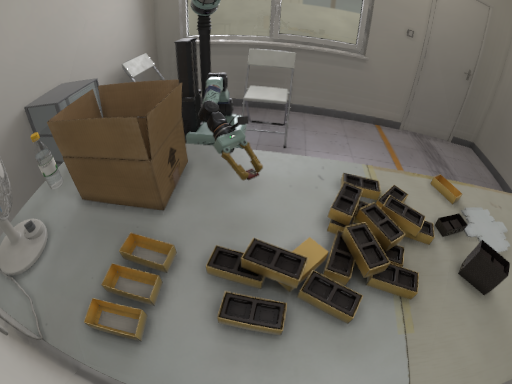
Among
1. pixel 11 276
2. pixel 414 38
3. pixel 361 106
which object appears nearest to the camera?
pixel 11 276

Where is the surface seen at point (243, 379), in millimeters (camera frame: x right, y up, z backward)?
(-23, -338, -368)

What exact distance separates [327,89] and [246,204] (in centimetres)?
252.4

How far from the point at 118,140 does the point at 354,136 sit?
100.67 inches

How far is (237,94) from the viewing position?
293.7 centimetres

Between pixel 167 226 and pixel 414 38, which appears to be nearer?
pixel 167 226

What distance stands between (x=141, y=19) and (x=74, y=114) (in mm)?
2349

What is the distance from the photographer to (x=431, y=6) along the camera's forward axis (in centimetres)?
175.7

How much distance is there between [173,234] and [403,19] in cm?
301.6

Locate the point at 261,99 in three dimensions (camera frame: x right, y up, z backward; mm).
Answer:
(47, 795, -2074)

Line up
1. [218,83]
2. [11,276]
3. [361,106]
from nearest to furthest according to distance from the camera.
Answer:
1. [11,276]
2. [218,83]
3. [361,106]

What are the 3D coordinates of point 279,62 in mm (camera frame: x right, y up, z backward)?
(225, 1242, -2200)

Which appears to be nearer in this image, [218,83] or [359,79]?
[218,83]

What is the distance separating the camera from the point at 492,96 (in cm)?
218.0

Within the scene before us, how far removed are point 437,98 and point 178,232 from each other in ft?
11.01

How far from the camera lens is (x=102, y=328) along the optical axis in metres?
0.38

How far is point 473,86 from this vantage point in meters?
2.20

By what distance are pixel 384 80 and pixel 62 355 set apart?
11.396 ft

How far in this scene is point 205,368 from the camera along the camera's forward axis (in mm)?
379

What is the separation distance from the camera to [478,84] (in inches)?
84.98

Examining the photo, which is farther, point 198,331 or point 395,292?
point 395,292

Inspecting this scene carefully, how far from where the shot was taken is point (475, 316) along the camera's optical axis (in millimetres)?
419

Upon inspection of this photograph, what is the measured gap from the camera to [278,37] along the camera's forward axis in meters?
2.46
